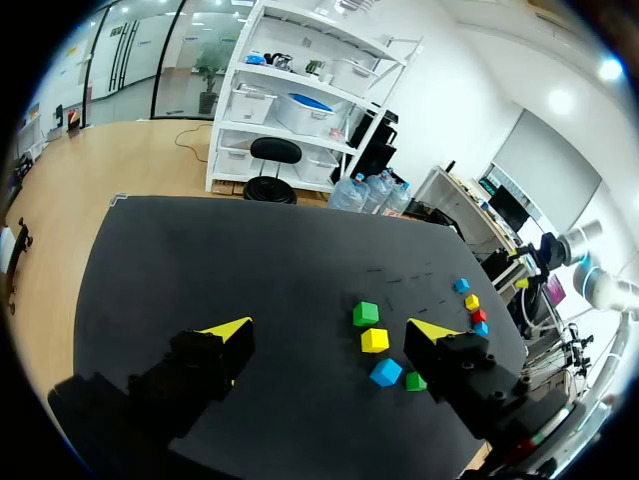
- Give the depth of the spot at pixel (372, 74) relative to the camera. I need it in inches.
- 42.5 in
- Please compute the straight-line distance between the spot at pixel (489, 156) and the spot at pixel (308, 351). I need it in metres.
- 3.767 m
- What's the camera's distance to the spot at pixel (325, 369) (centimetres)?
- 24.7 cm
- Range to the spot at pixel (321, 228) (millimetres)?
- 446 mm
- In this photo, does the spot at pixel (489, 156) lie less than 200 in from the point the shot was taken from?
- yep
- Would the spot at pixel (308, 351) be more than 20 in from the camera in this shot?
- nope
